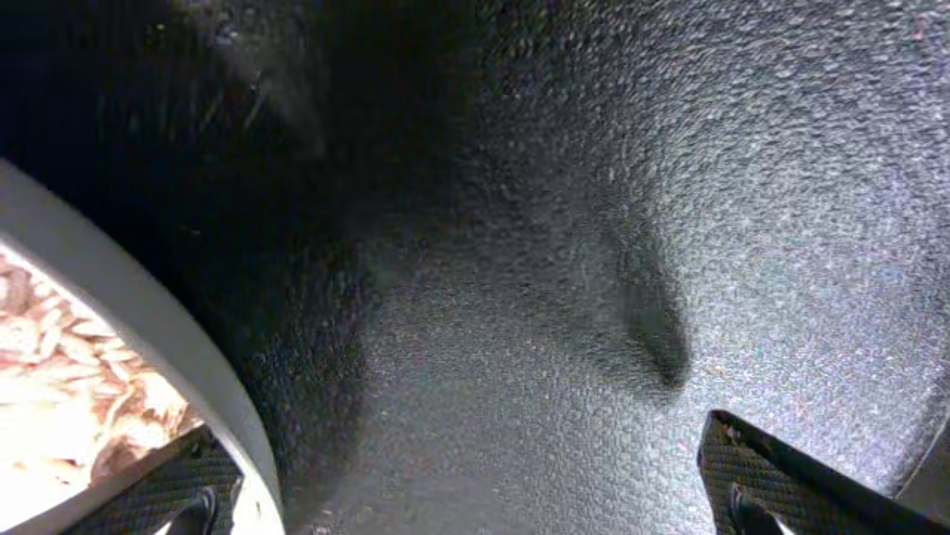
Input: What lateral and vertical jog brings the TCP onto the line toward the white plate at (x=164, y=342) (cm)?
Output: It needs 4.4 centimetres to the left and 3.3 centimetres up.
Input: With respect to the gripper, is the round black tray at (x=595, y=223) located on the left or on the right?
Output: Pretty sure it's right.
